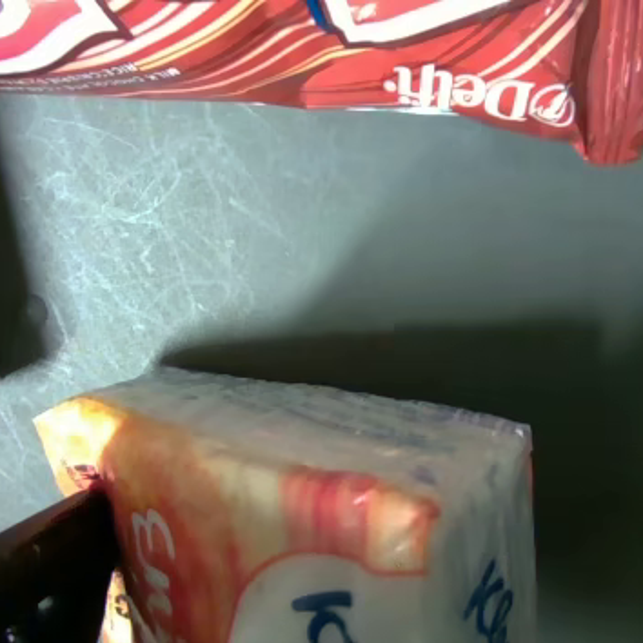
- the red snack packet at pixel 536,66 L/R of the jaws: Right.
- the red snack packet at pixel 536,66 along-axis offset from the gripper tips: 1.0cm.
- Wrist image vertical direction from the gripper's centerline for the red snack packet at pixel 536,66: Up.
